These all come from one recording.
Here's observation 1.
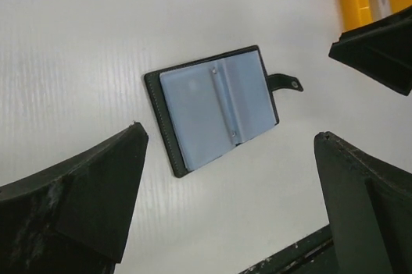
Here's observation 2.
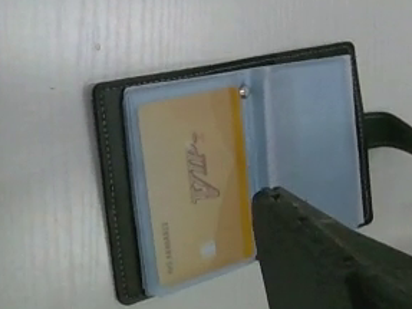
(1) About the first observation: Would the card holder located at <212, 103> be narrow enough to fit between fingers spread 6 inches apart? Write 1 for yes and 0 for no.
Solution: 1
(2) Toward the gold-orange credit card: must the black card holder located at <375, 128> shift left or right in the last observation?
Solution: left
